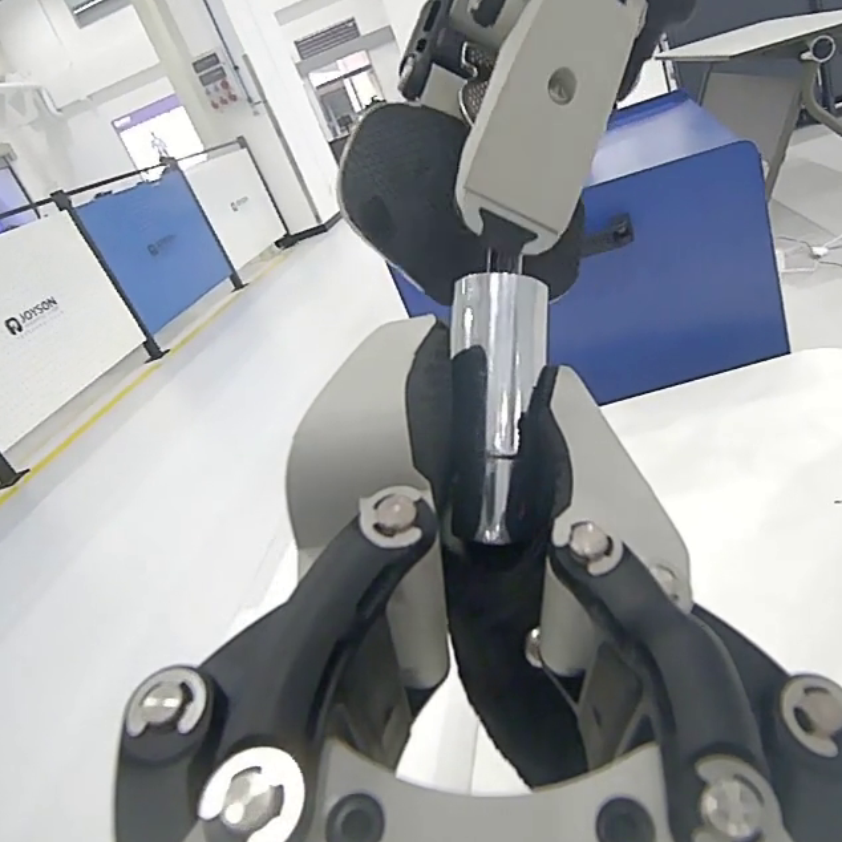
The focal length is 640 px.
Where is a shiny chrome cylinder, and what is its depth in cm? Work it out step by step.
Pixel: (498, 318)
Endpoints: (499, 271), (499, 543)
Size in the image = 543 − 271 = 272 px
True size ≈ 5.0 cm
Depth = focal length × true size / size in the image = 640 × 5.0 / 272 = 11.8 cm
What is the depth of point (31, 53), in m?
5.502
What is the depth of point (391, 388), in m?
0.108
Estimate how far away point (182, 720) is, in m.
0.068
